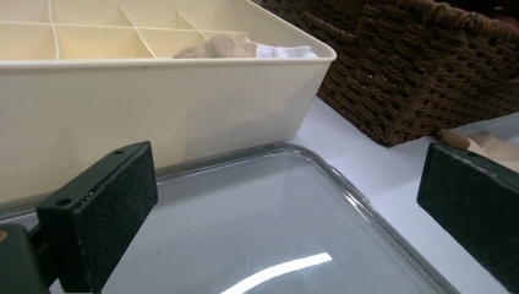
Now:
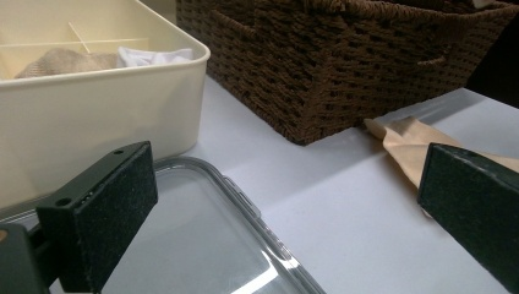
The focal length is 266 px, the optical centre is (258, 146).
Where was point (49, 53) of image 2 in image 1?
[215, 38]
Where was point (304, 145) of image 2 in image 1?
[388, 146]
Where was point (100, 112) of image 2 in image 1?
[253, 94]
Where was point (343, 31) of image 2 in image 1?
[462, 44]
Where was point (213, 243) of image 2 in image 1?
[335, 221]
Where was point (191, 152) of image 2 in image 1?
[293, 141]
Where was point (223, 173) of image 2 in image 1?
[328, 162]
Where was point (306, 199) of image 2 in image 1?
[402, 195]
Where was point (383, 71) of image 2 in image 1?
[468, 86]
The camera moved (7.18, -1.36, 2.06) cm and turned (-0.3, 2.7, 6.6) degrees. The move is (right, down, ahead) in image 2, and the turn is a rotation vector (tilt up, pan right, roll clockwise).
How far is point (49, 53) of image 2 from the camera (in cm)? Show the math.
Same point in image 1: (215, 38)
Lens distortion: small
Corrected for the turn = (215, 38) rotated by (0.3, -2.7, -6.6) degrees = (190, 42)
Disparity in x = 190 - 49 = 141 px
Pixels from centre = 190 - 258 = -68 px
Depth = (focal length * move right - pixels from centre * move ahead) / disparity = (266 * 7.18 - (-68) * 2.06) / 141 = (1909.88 - (-140.08)) / 141 = 2049.96 / 141 = 14.5 cm
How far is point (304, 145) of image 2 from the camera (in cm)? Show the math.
Same point in image 1: (388, 146)
Lens distortion: small
Corrected for the turn = (388, 146) rotated by (0.3, -2.7, -6.6) degrees = (372, 131)
Disparity in x = 372 - 304 = 68 px
Pixels from centre = 372 - 258 = 114 px
Depth = (focal length * move right - pixels from centre * move ahead) / disparity = (266 * 7.18 - 114 * 2.06) / 68 = (1909.88 - 234.84) / 68 = 1675.04 / 68 = 24.6 cm
